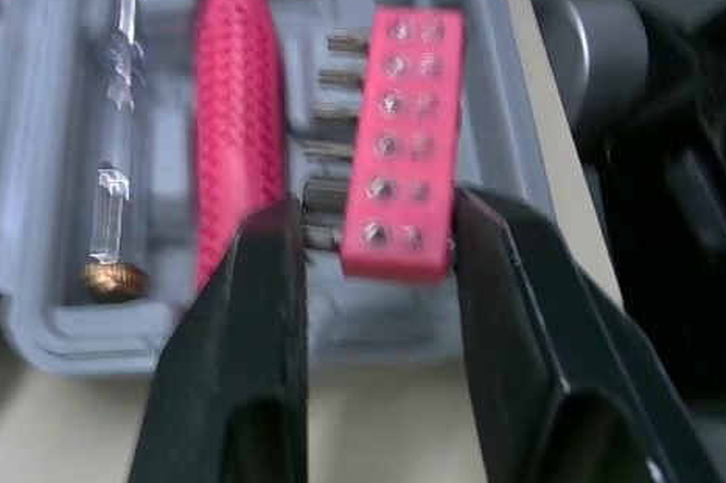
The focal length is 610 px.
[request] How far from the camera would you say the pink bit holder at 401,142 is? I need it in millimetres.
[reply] The pink bit holder at 401,142 sits about 97 millimetres away.
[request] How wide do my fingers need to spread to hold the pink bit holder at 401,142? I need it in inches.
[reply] Something like 0.6 inches.
